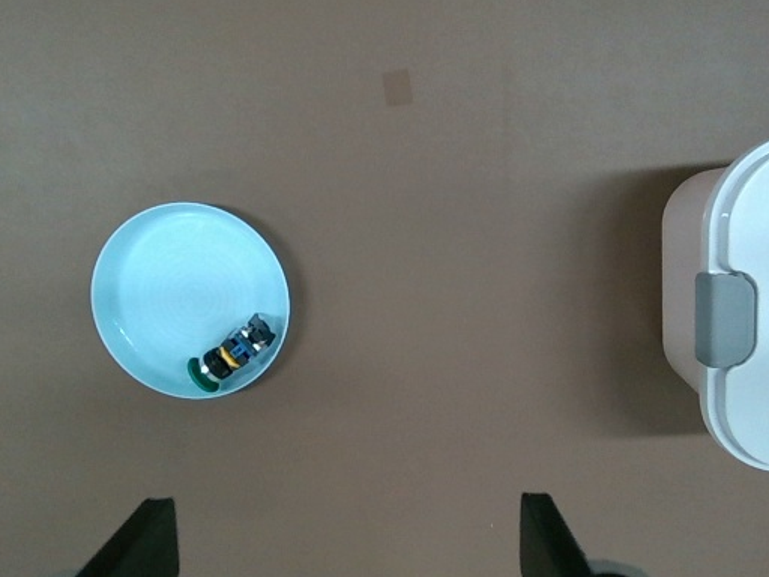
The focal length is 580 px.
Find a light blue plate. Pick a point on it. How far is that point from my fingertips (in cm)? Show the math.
Where the fingertips would meet: pixel (352, 506), depth ≈ 16.4 cm
Light blue plate: pixel (185, 272), depth ≈ 54.6 cm
Ahead = object depth - fingertip depth = 54.6 - 16.4 = 38.2 cm
Right of the fingertips ≈ -18.1 cm
Down from the fingertips ≈ -7.5 cm
Total distance = sqrt(ahead^2 + right^2 + down^2) = sqrt(38.2^2 + (-18.1)^2 + (-7.5)^2) = 42.9 cm
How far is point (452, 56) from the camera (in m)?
0.507
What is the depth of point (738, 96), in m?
0.505
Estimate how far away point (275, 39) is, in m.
0.509
